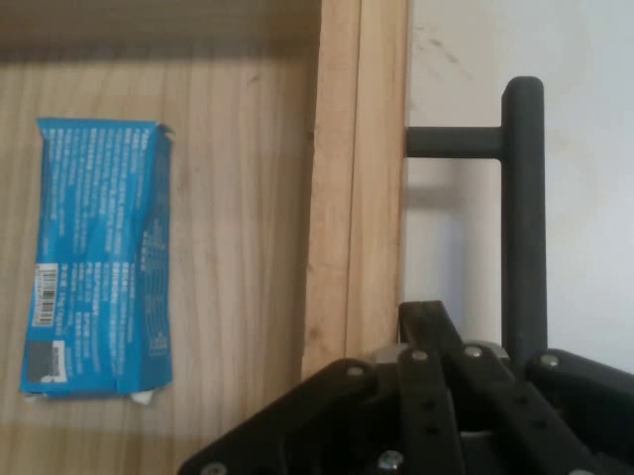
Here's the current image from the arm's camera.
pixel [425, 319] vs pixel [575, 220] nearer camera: pixel [425, 319]
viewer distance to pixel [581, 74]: 11.8 inches
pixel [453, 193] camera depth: 11.6 inches
